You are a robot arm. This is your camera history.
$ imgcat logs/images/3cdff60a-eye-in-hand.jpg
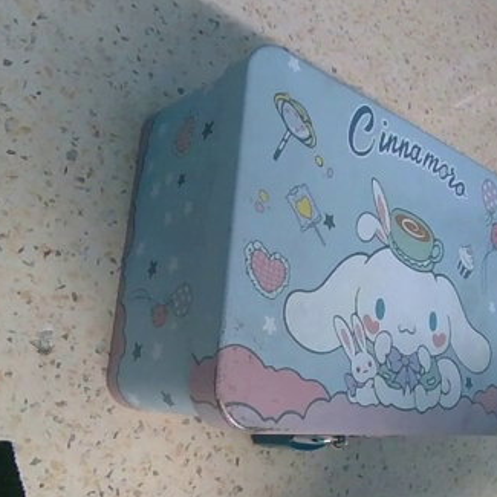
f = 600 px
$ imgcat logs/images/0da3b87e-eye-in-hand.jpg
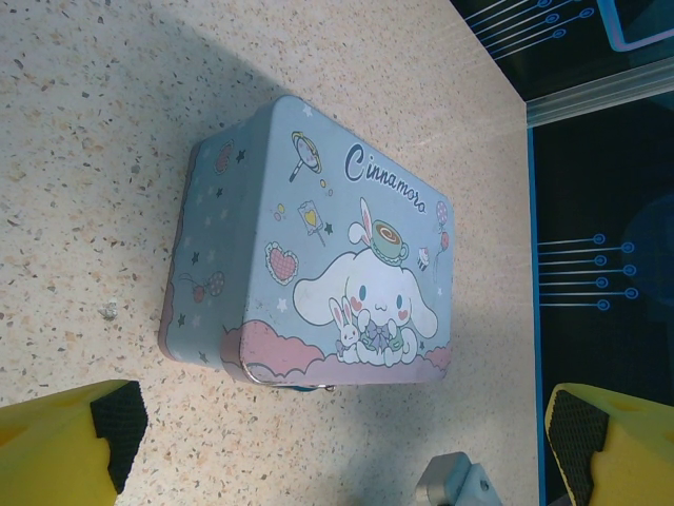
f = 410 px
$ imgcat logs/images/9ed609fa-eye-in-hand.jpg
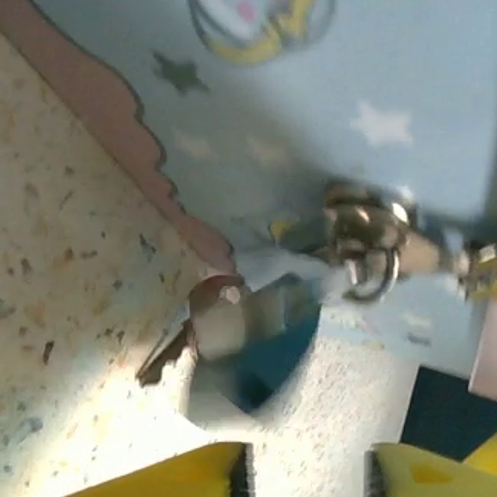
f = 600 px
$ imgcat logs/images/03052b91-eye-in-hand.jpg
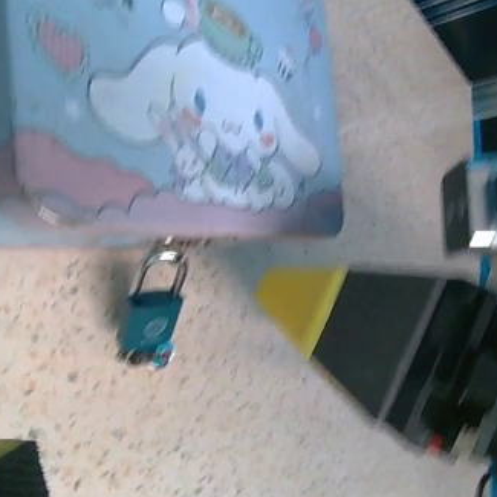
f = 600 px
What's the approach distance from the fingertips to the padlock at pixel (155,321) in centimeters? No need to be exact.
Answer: approx. 14 cm
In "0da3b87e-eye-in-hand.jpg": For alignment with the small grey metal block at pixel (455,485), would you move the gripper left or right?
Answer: right
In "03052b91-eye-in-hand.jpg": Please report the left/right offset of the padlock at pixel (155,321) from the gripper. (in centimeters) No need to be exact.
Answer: left: 6 cm
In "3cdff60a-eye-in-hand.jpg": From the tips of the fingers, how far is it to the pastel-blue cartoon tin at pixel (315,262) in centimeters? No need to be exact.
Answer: approx. 12 cm
